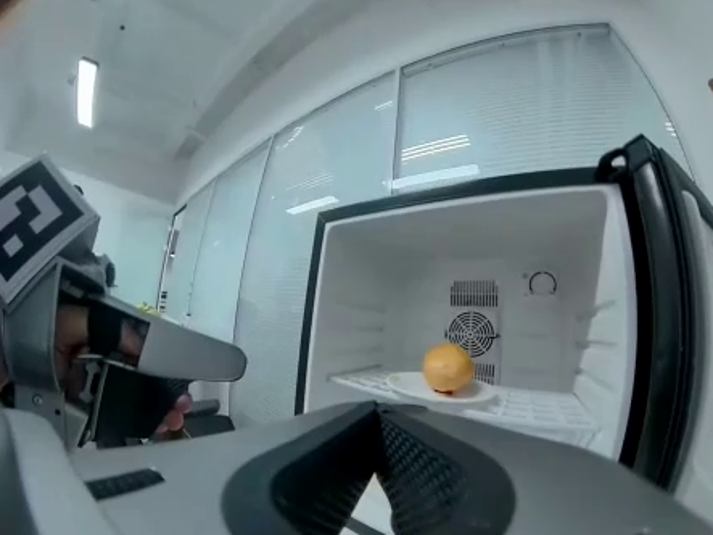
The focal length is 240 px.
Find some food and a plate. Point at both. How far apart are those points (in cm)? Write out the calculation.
Food: at (446, 363), depth ≈ 28.6 cm
Plate: at (411, 385), depth ≈ 31.0 cm
Offset in the image plane ≈ 5.6 cm
Depth offset = 31.0 − 28.6 = 2.4 cm
Distance = √(offset in the image plane² + depth offset²) = √(5.6² + 2.4²) = 6.1 cm
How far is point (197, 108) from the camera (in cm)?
241.2
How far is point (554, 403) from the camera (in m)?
0.26
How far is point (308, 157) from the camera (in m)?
1.31
